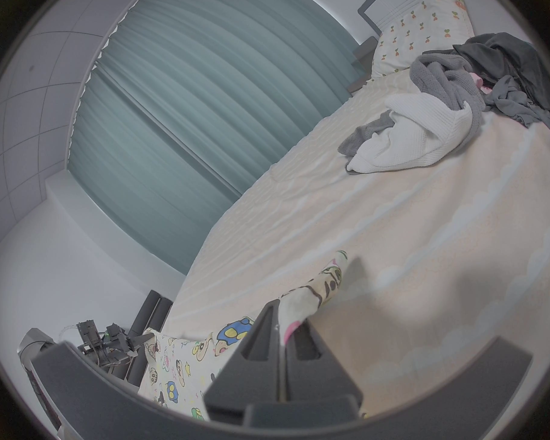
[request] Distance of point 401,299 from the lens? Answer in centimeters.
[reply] It's 9.4 centimetres away.
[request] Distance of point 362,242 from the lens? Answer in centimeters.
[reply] It's 16.1 centimetres away.
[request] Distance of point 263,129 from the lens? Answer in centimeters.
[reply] It's 114.9 centimetres away.
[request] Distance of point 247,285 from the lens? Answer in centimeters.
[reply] It's 29.4 centimetres away.
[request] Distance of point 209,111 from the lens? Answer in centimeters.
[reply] It's 105.9 centimetres away.
